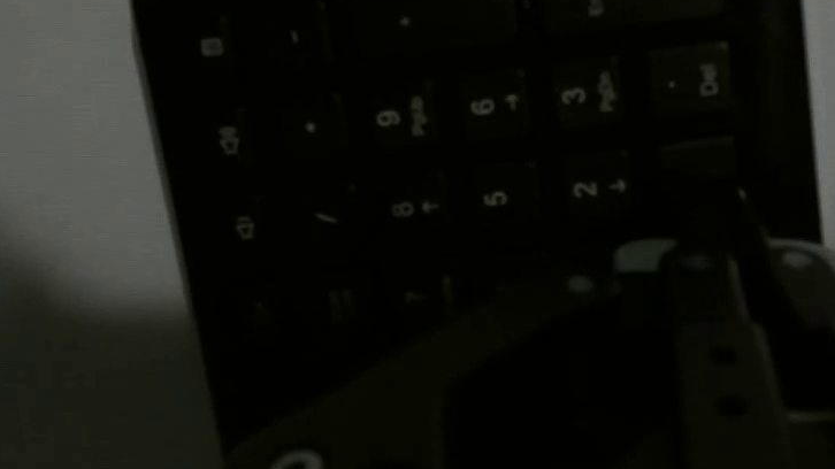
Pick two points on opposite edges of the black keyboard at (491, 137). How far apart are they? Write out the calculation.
Physical size ~ 13.7 cm
Edge pixels: (172, 203), (805, 73)
Size in pixels = sqrt((805 - 172)**2 + (203 - 73)**2) = 646 px
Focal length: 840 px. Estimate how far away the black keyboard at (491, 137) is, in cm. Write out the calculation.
Distance = focal length * physical size / size in pixels = 840 * 13.7 / 646 = 17.8 cm
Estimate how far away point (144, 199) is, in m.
0.211
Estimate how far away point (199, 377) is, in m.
0.218
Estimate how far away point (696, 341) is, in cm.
10.0
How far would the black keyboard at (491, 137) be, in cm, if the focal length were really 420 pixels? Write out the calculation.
Distance = focal length * physical size / size in pixels = 420 * 13.7 / 646 = 8.9 cm
